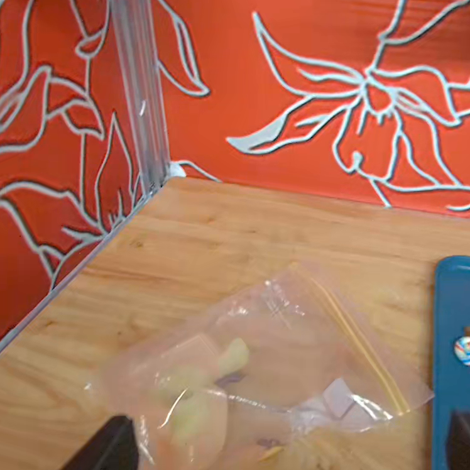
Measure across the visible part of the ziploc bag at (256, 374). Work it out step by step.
Real span: about 13.5 cm
Opposite edges: (228, 297), (282, 446)
Span in the image = sqrt((282 - 228)^2 + (446 - 297)^2) = 158 px
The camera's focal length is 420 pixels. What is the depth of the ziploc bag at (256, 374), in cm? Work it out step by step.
Distance = focal length * real span / span in the image = 420 * 13.5 / 158 = 35.9 cm
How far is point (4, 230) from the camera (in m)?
0.39
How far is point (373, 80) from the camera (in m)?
0.52
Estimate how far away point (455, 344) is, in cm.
36.8
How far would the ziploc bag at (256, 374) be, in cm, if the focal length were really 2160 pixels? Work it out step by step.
Distance = focal length * real span / span in the image = 2160 * 13.5 / 158 = 184.6 cm
